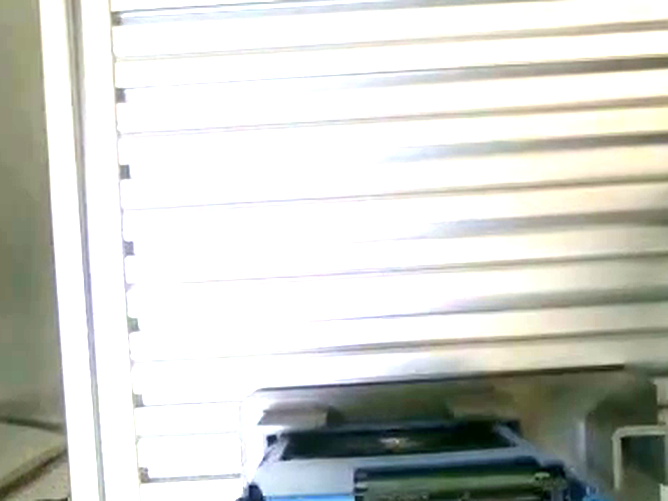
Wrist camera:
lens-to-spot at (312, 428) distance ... 31 centimetres
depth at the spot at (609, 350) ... 35 centimetres
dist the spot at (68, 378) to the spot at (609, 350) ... 28 centimetres
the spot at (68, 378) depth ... 36 centimetres
